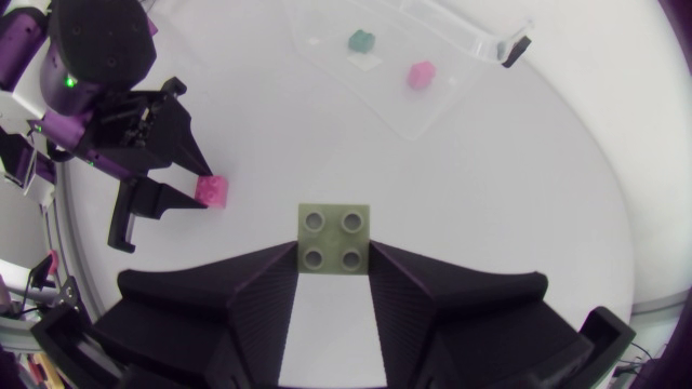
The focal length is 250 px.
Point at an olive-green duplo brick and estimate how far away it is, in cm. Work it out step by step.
Location: (334, 229)
Edges: (297, 238), (369, 240)
Span in pixels = √((369 − 297)² + (240 − 238)²) = 72 px
Physical span ≈ 3.0 cm
Depth = focal length × physical span ÷ span in pixels = 250 × 3.0 ÷ 72 = 10.4 cm
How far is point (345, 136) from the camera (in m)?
0.283
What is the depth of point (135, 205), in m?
0.142
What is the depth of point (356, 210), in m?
0.101
